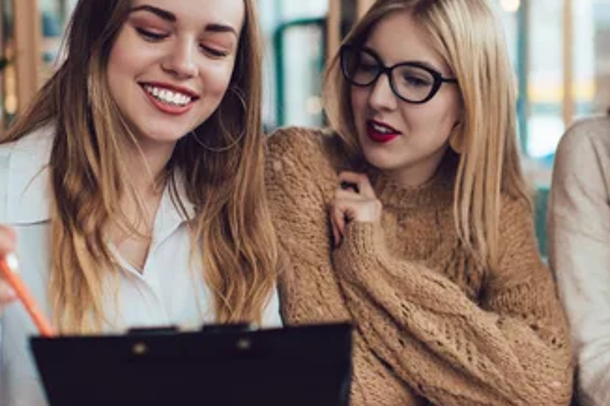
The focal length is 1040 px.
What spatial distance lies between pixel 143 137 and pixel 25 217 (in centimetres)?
23

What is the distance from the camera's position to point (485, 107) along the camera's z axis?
6.23 ft

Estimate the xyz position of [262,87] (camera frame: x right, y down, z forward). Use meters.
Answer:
(-0.07, -0.19, 1.72)

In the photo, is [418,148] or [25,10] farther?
[25,10]

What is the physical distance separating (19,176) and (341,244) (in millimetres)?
560

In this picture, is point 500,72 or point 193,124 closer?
point 193,124

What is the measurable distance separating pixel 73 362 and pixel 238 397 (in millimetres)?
163

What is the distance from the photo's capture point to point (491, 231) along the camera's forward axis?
6.14 feet

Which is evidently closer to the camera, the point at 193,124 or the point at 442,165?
the point at 193,124

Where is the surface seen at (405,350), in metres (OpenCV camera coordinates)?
(0.17, 0.25, 1.75)

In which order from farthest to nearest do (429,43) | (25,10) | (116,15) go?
1. (25,10)
2. (429,43)
3. (116,15)

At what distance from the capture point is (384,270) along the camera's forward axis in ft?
5.82

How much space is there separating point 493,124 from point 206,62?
1.95 feet

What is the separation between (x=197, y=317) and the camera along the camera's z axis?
1.69 meters

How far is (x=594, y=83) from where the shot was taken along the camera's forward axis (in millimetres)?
5910

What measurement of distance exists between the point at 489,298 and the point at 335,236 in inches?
11.8

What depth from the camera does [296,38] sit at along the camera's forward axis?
26.5ft

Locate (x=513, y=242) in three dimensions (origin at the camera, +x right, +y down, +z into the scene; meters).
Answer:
(0.38, 0.07, 1.89)

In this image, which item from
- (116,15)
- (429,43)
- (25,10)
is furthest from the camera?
(25,10)

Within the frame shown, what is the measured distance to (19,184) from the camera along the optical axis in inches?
61.2

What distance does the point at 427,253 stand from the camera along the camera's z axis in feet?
6.34

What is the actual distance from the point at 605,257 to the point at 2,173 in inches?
43.3

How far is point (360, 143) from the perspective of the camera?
1978 millimetres
